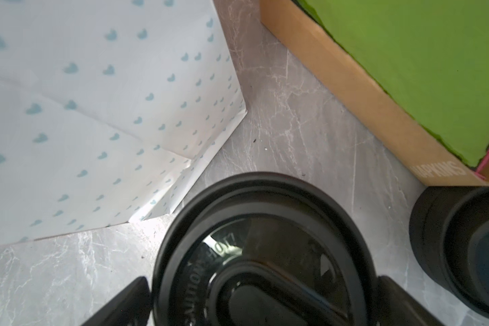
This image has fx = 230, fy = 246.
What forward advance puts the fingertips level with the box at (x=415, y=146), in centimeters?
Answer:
8.9 centimeters more.
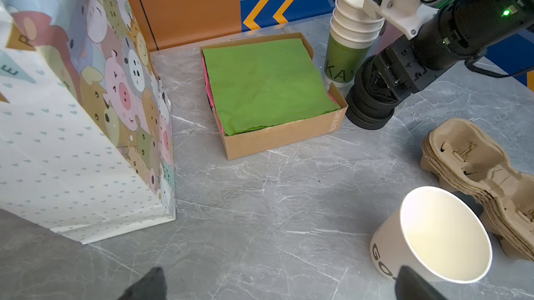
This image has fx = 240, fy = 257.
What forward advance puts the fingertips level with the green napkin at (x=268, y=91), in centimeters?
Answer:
33.4 centimeters more.
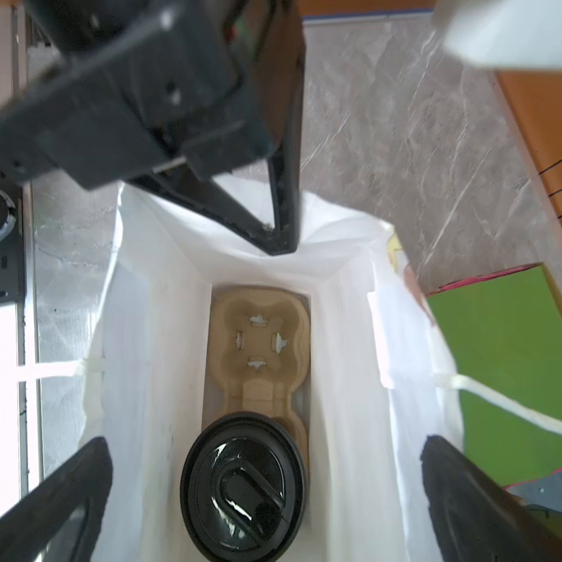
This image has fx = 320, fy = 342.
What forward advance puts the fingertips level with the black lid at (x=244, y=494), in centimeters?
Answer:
7.1 centimeters more.
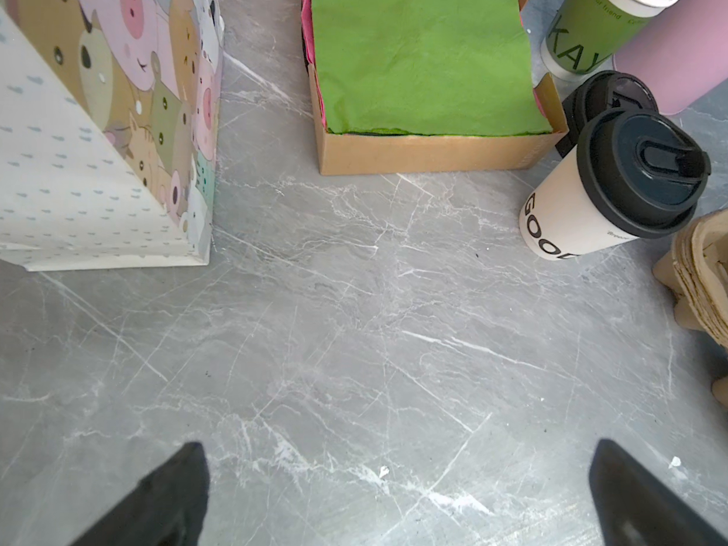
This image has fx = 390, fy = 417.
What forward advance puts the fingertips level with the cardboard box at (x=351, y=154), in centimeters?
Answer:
23.6 centimeters more.
